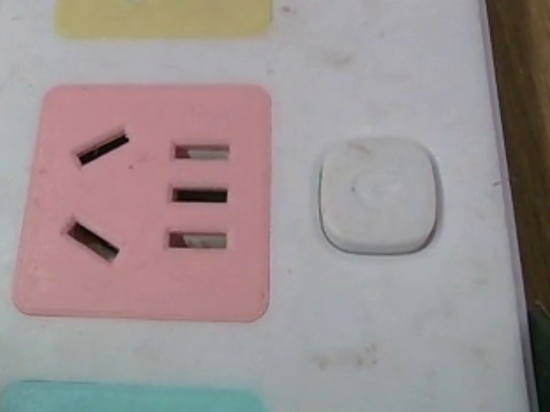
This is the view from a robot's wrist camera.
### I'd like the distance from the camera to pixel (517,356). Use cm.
8.8 cm.

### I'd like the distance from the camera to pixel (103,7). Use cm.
10.3 cm.

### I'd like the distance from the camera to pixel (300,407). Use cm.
8.6 cm.

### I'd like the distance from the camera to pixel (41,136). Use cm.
9.6 cm.

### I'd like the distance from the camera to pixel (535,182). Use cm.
12.6 cm.

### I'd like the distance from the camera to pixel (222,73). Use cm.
9.9 cm.

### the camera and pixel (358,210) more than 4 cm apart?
Yes.

